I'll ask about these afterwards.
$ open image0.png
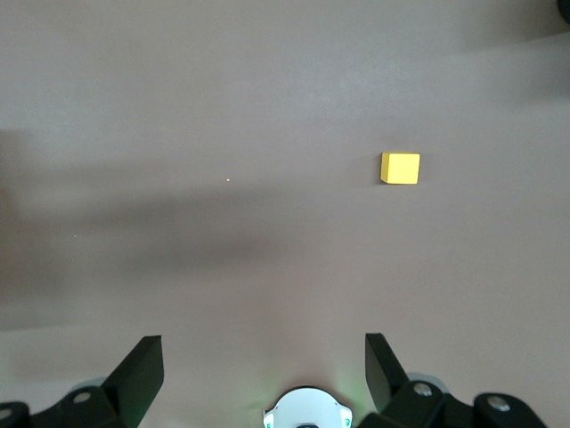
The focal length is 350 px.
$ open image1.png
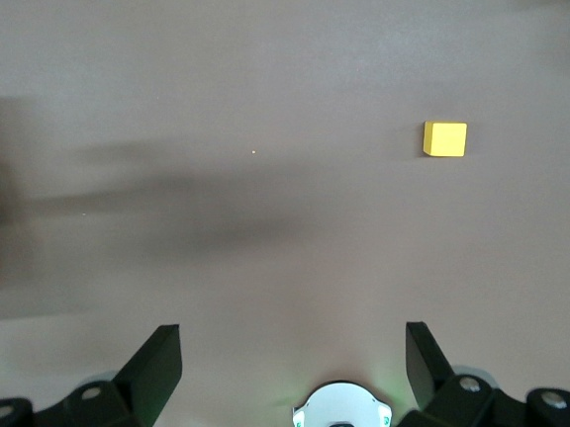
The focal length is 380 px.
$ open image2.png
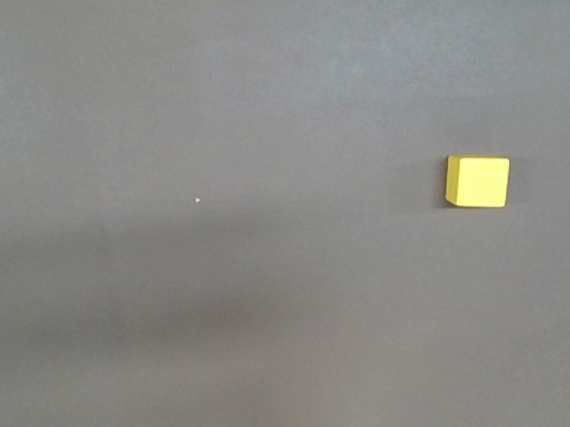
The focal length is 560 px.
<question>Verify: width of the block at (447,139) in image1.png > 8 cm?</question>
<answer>No.</answer>
